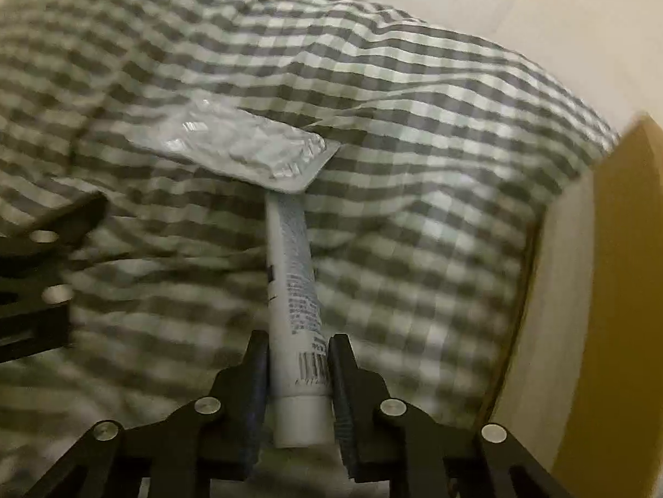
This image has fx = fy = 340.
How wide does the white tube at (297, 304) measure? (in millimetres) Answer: Roughly 17 millimetres.
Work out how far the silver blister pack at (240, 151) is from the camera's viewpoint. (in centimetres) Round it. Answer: Roughly 15 centimetres.
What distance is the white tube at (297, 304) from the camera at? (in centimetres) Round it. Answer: Roughly 11 centimetres.
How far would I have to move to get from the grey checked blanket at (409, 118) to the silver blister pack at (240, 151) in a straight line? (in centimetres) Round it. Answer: Roughly 10 centimetres.
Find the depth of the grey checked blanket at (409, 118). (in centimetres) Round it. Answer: Roughly 18 centimetres.
